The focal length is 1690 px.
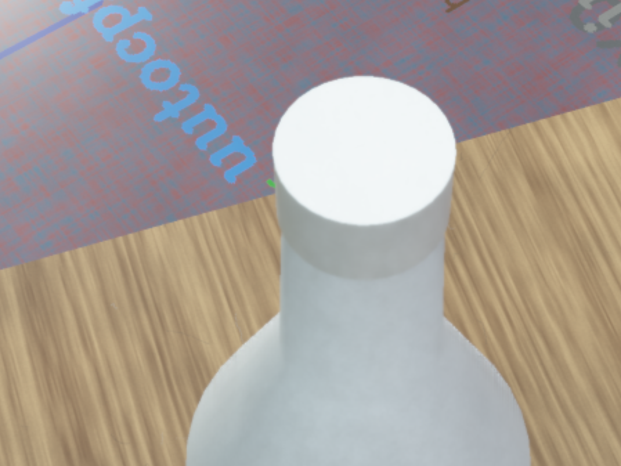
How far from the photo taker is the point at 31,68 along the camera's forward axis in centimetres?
67.4

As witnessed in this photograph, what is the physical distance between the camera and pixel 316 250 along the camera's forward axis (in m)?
0.28

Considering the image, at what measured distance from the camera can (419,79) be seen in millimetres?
668

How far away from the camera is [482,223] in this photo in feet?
2.06

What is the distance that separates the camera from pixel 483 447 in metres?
0.35

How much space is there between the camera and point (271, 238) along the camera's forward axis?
2.055 feet

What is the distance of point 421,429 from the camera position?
0.33m

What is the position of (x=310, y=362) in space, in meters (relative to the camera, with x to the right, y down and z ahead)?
(0.000, 0.024, 0.314)

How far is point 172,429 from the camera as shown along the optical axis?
1.918 ft

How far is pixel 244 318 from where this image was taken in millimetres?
608
